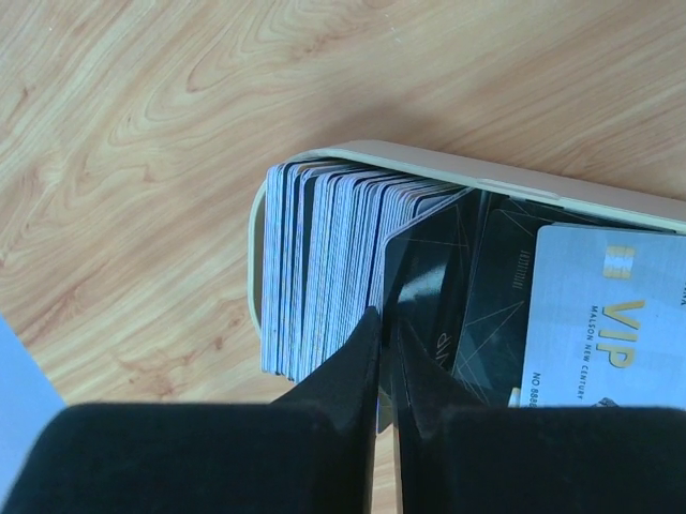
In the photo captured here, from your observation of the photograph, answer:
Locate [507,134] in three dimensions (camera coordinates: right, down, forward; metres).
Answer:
(0.063, -0.047, 0.171)

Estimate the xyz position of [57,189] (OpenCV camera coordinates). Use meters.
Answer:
(-0.168, -0.040, 0.291)

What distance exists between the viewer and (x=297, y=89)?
0.664 ft

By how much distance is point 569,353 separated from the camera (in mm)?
157

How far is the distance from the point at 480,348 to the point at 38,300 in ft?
1.022

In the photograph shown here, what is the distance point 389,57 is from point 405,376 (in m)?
0.136

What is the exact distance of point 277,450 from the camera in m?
0.032

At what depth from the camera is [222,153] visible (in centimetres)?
23.1

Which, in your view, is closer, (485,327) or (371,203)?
(371,203)

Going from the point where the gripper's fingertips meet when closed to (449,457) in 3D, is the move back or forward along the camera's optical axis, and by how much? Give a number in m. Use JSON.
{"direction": "back", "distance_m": 0.113}

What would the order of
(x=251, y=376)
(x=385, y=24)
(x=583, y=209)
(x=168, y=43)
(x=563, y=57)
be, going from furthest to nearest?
(x=251, y=376) > (x=168, y=43) > (x=385, y=24) > (x=563, y=57) > (x=583, y=209)

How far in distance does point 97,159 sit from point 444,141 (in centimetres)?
19.5

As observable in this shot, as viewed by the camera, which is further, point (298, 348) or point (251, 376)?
point (251, 376)

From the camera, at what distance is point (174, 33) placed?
0.721 feet

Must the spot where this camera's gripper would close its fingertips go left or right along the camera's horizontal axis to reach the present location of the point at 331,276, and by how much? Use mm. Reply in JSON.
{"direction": "left", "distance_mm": 19}

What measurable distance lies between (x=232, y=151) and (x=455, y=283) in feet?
0.434

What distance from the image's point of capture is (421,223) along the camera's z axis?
0.135 m

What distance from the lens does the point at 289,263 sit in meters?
0.162

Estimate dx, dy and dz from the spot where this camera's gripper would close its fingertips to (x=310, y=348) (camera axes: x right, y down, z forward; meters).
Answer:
(-0.027, 0.013, 0.023)

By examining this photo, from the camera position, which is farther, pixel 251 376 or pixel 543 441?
pixel 251 376

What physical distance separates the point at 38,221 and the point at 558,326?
1.020 feet

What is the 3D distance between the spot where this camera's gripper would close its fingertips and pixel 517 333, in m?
0.051

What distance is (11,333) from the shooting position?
37.5cm

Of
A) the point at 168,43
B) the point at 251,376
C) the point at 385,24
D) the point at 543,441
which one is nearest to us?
the point at 543,441

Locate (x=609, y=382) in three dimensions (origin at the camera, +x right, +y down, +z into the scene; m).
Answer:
(0.095, 0.045, 0.154)

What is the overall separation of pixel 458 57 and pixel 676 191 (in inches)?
3.64

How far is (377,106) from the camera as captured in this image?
18.9cm
